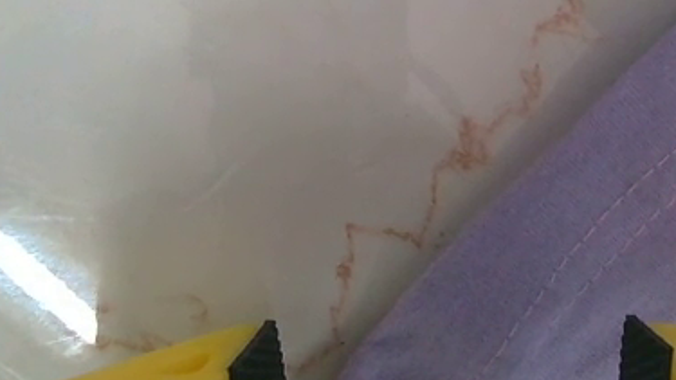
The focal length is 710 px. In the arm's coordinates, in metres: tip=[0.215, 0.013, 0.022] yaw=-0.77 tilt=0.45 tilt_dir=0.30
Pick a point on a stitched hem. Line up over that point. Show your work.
Stitched hem: at (575, 206)
Where the gripper would land: (440, 342)
Offset right in the image ≈ 0.021 m
Offset up in the image ≈ 0.019 m
Image right, in the arm's axes = (cos(yaw), sin(yaw)) = (cos(-0.77), sin(-0.77)) = (0.718, -0.696)
Image up, in the arm's axes = (-sin(yaw), cos(yaw)) = (0.696, 0.718)
Move = offset right * image right + offset up * image up = 0.021 * (0.718, -0.696) + 0.019 * (0.696, 0.718) = (0.028, -0.001) m
New position = tip + move = (0.215, 0.013) + (0.028, -0.001) = (0.243, 0.012) m
Distance to move = sqrt(0.028^2 + (-0.001)^2) = 0.028 m
Already lined up (within 0.02 m)? 0.028 >= 0.02, so no
